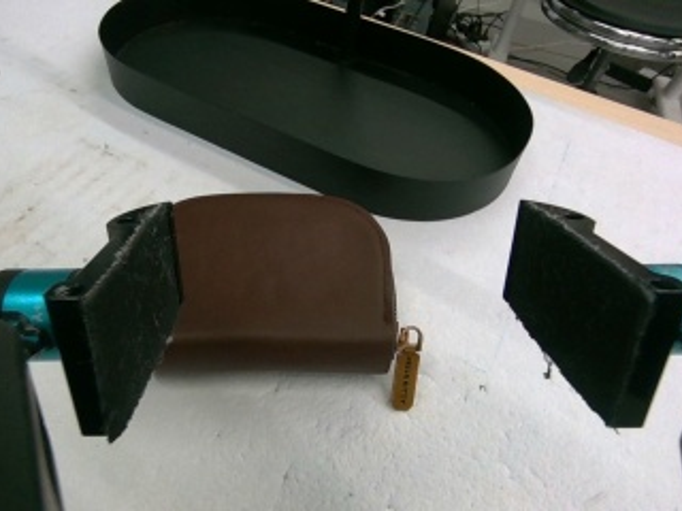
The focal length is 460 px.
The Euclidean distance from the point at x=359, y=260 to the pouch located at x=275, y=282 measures thirty-five millimetres.
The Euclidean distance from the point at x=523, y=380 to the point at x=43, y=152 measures two hundred seventy-seven millimetres.
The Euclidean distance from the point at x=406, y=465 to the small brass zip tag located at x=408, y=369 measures thirty-four millimetres.
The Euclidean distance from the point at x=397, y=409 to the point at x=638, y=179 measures two hundred thirty-eight millimetres.
